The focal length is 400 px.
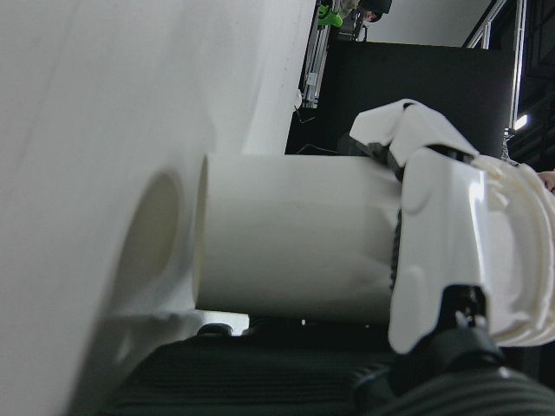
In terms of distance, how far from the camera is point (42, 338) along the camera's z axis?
8.6 cm

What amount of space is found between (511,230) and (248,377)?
0.076 m

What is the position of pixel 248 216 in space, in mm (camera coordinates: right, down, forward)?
(-8, 1, 108)

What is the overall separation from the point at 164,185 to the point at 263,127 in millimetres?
185

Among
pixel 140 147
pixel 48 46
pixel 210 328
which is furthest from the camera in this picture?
pixel 210 328

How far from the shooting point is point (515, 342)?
4.27 inches

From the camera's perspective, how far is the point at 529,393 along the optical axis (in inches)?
2.69

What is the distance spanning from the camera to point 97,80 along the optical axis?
8.8 cm

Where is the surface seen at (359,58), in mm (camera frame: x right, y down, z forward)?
(143, -272, 716)

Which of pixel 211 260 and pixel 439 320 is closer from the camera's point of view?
pixel 439 320

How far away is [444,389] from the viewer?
2.81 inches

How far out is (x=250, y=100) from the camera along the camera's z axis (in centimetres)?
24.8

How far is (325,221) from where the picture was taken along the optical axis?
0.351 feet

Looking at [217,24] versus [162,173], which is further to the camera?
[217,24]

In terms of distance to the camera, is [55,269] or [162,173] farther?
[162,173]

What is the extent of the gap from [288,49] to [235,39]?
0.636ft

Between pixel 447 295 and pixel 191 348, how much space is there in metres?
0.065

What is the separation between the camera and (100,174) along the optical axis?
0.096 meters

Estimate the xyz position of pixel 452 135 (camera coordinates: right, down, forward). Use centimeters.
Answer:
(4.0, -1.7, 9.3)

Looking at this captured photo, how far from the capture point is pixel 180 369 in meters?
0.098

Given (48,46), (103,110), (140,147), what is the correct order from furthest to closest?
(140,147) > (103,110) > (48,46)

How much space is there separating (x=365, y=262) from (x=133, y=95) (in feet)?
0.245

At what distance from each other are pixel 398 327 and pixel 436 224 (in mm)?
23
